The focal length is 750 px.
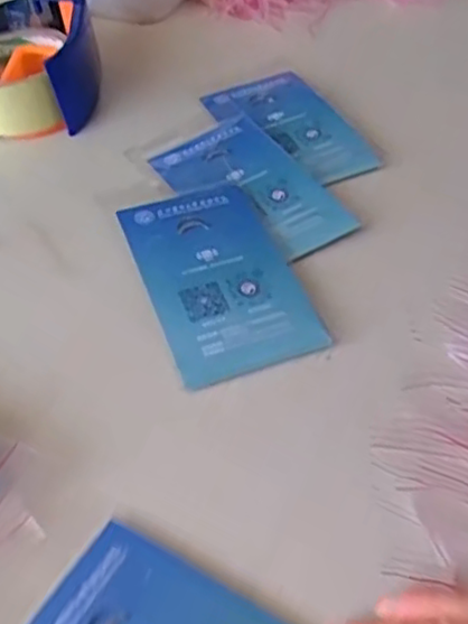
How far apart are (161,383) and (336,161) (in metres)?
0.210

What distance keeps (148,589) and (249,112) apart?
1.147ft

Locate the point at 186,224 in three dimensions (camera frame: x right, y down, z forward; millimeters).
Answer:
(-29, -52, 446)

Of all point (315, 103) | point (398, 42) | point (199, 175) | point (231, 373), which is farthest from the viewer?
point (398, 42)

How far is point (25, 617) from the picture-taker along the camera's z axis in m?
0.300

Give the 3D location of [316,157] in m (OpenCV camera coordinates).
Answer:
(0.056, -0.105, 0.504)

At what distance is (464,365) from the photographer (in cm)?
38.4

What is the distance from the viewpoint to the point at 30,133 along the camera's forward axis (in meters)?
0.536

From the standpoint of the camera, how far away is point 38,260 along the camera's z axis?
0.435 metres

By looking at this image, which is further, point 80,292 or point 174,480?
point 80,292

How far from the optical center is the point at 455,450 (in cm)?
35.2

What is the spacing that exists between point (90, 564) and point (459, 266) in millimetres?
255

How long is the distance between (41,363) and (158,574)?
0.411ft

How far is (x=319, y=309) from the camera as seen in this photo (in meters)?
0.411

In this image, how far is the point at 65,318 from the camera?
0.399 meters

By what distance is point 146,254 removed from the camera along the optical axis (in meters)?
0.428

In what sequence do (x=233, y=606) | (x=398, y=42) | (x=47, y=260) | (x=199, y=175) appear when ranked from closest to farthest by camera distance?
(x=233, y=606), (x=47, y=260), (x=199, y=175), (x=398, y=42)

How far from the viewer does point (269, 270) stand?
0.426 m

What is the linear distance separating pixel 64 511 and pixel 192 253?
164mm

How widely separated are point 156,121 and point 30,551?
33.2cm

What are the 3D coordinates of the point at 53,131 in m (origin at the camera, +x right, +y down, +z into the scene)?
(-0.133, -0.132, 0.537)

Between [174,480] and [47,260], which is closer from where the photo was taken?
[174,480]

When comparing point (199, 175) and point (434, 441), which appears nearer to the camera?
point (434, 441)
